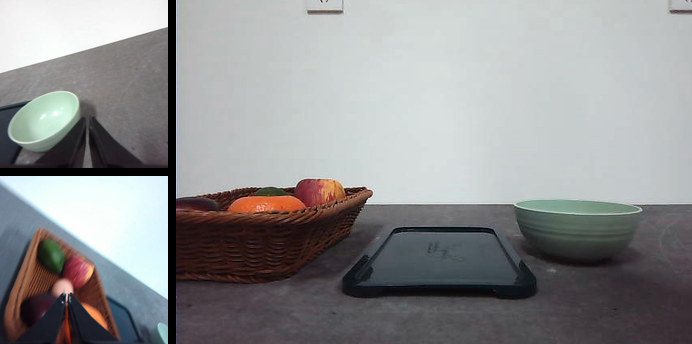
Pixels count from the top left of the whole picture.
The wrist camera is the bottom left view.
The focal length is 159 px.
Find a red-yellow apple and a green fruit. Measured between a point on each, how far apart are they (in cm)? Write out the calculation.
Red-yellow apple: at (77, 271), depth ≈ 35.7 cm
Green fruit: at (51, 255), depth ≈ 35.7 cm
Offset in the image plane ≈ 6.9 cm
Depth offset = 35.7 − 35.7 = 0.0 cm
Distance = √(offset in the image plane² + depth offset²) = √(6.9² + 0.0²) = 6.9 cm
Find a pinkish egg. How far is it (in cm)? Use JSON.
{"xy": [62, 286], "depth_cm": 30.3}
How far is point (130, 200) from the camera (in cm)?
68.1
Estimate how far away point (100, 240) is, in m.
0.783
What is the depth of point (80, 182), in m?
0.639
